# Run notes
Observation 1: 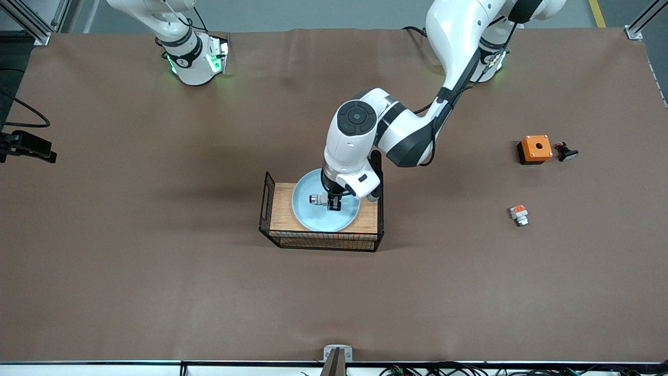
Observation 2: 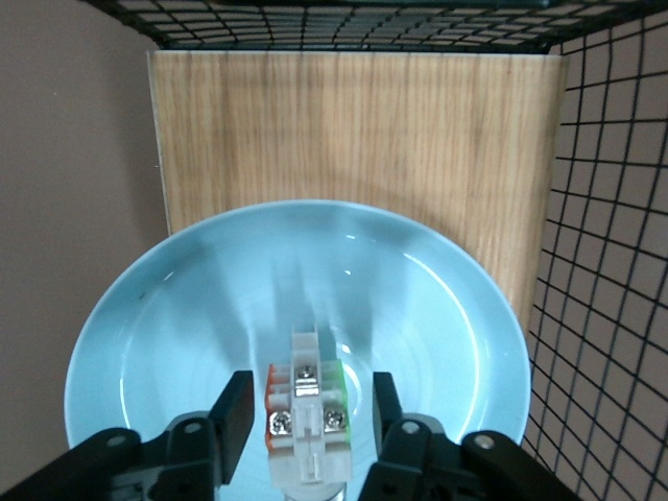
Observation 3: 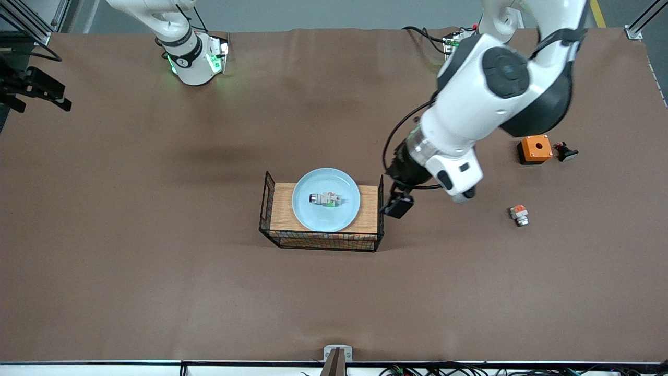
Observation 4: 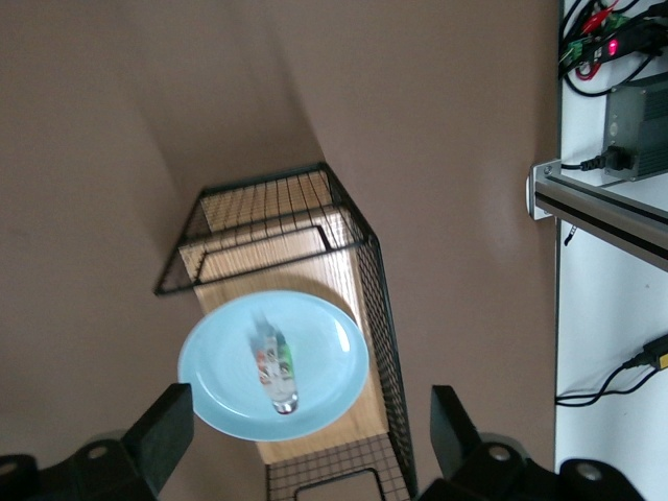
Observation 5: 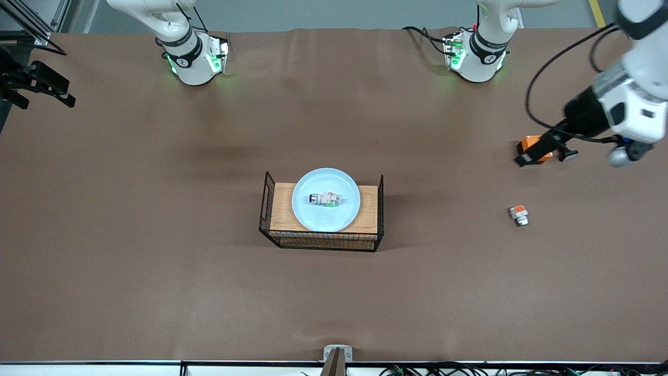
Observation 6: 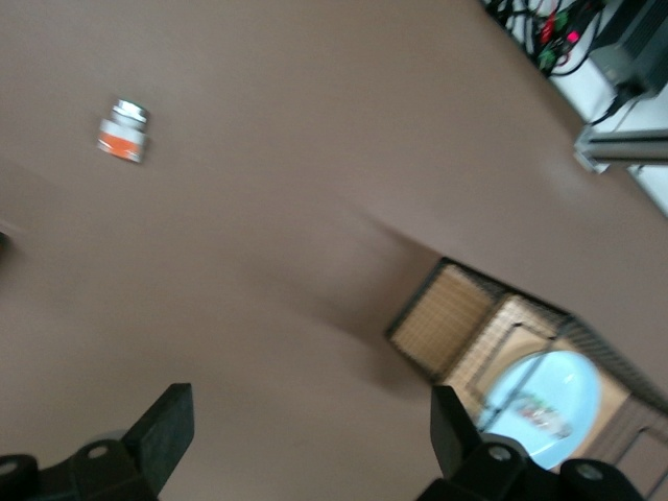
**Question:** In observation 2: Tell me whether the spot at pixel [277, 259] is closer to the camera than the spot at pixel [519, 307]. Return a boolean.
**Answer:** True

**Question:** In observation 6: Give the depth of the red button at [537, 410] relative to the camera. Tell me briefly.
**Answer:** Estimated at 51.7 cm.

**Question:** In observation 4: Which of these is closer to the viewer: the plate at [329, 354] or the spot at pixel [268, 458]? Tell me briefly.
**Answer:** The plate at [329, 354] is the nearer one.

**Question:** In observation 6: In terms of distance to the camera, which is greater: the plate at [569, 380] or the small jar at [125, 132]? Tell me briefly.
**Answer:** Farther: the plate

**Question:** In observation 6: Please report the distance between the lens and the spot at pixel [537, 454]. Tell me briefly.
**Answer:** I'd say 55.8 cm.

